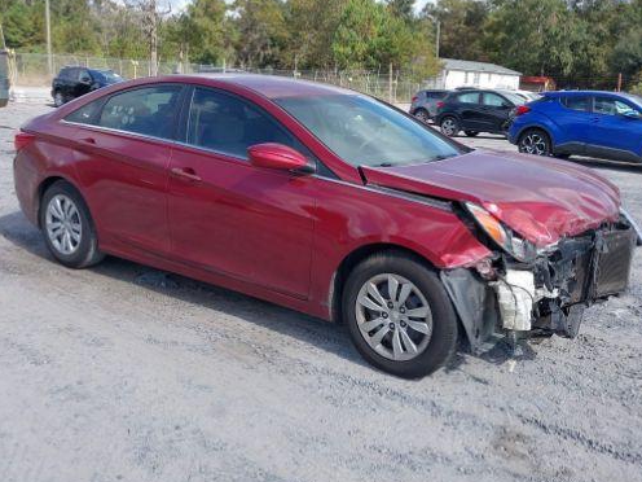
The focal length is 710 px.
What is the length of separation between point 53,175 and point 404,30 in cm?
4926

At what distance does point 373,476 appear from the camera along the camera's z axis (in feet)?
10.4

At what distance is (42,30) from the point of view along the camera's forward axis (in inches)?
2869

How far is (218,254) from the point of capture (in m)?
4.77

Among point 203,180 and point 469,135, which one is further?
point 469,135

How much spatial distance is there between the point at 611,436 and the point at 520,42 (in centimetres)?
7705

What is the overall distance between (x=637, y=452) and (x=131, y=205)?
12.1ft

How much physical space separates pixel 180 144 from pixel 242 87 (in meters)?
0.60

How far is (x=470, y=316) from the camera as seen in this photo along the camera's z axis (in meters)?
3.83

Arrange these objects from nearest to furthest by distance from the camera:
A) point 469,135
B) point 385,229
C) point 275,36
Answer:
point 385,229 → point 469,135 → point 275,36

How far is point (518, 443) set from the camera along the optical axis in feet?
11.3

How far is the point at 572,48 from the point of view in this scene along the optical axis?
6962cm

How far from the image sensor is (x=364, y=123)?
498cm

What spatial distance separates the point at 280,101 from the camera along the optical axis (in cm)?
474

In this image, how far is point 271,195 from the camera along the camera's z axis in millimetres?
4431

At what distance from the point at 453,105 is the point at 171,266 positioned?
17.6 m

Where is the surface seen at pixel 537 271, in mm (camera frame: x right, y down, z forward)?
(1213, 170, 3958)

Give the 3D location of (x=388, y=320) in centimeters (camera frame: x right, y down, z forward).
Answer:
(38, 45, 404)

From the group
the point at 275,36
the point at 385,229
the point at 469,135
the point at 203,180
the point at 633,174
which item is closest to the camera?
the point at 385,229

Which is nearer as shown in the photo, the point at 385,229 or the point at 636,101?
the point at 385,229

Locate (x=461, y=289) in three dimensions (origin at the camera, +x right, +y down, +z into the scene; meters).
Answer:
(0.75, 0.26, 3.81)

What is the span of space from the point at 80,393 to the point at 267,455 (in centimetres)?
119
